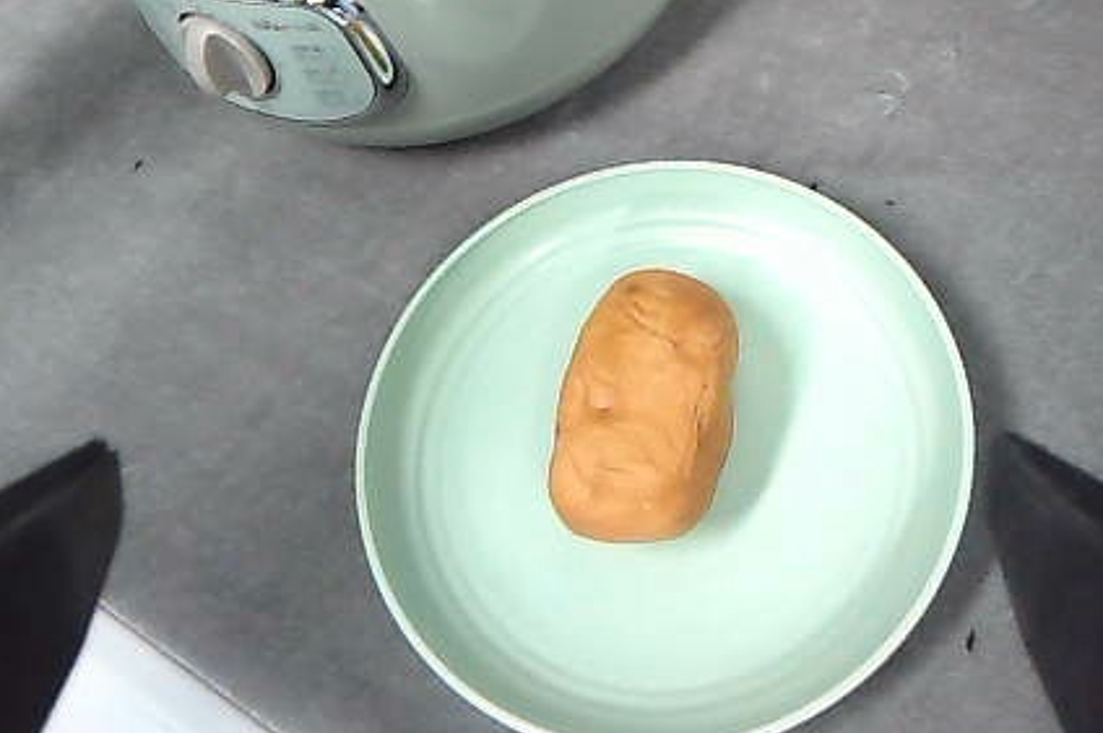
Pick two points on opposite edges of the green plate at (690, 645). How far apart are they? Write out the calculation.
Actual span ≈ 19.5 cm
Edges: (357, 461), (971, 461)
Span in the image = 971 - 357 = 614 px
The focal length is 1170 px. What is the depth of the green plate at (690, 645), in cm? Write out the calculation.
Depth = focal length * actual span / span in the image = 1170 * 19.5 / 614 = 37.2 cm
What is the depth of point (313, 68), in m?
0.418
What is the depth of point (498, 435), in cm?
40.8
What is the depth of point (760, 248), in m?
0.415
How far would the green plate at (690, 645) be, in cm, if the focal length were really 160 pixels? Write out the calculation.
Depth = focal length * actual span / span in the image = 160 * 19.5 / 614 = 5.1 cm
